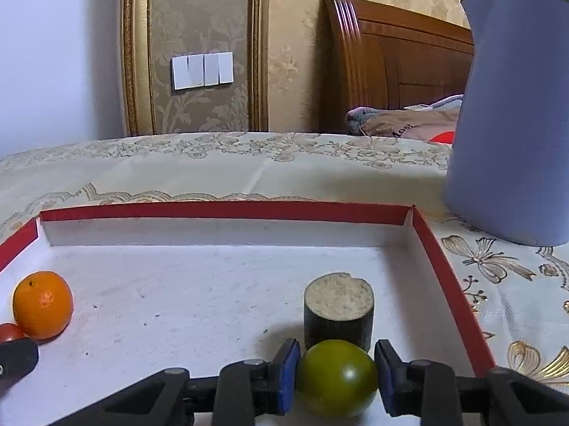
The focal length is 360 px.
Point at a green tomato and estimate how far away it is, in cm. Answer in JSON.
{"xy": [335, 374], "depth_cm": 11.8}
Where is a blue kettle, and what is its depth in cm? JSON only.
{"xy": [525, 158], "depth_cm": 26.7}
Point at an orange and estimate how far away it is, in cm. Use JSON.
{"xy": [42, 300], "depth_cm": 15.5}
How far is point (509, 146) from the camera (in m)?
0.27
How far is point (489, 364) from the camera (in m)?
0.14
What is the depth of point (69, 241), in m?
0.24
